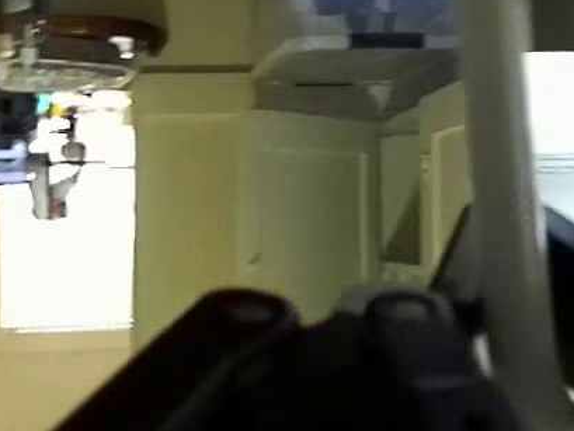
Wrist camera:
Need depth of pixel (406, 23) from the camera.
1.8 metres from the camera.
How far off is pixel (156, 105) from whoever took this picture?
Roughly 2.2 metres from the viewpoint.
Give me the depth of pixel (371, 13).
Somewhere near 1.8 metres.
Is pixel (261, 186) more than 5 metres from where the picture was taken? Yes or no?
No.
